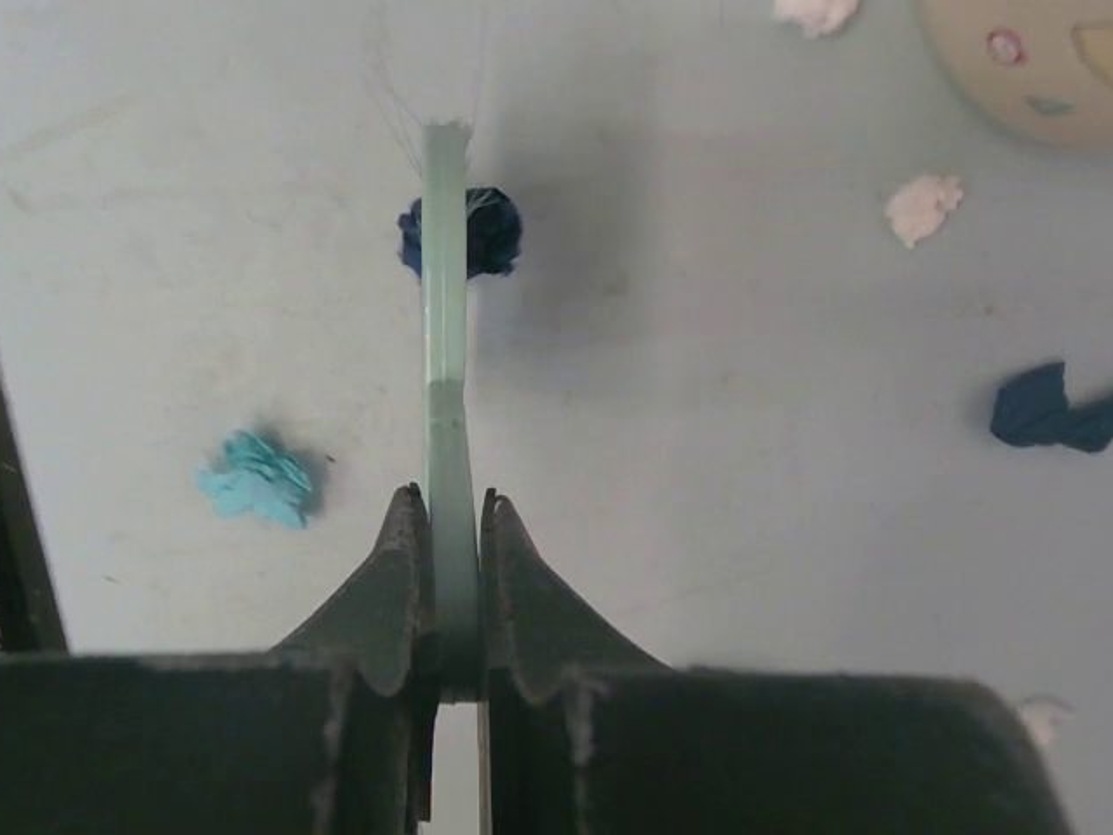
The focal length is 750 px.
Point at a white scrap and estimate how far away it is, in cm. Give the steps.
Pixel: (927, 199)
Opposite edges: (895, 233), (952, 176)
Apparent size = sqrt((952 - 895)^2 + (233 - 176)^2) = 81 px
Actual size ≈ 3.4 cm
Depth = focal length * actual size / apparent size = 750 * 3.4 / 81 = 31.5 cm
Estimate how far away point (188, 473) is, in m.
0.34
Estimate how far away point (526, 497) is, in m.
0.36
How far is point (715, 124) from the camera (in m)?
0.32
